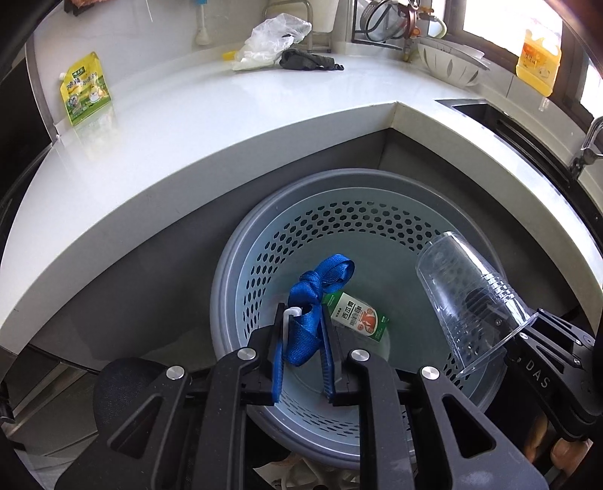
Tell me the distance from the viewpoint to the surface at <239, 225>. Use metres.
0.185 metres

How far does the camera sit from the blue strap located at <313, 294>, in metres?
0.121 metres

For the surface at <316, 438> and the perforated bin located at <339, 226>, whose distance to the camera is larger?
the perforated bin located at <339, 226>

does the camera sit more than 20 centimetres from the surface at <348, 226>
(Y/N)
Y

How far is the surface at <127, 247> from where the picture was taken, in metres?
0.127 metres

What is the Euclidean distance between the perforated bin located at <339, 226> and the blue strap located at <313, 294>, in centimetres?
17.2 centimetres

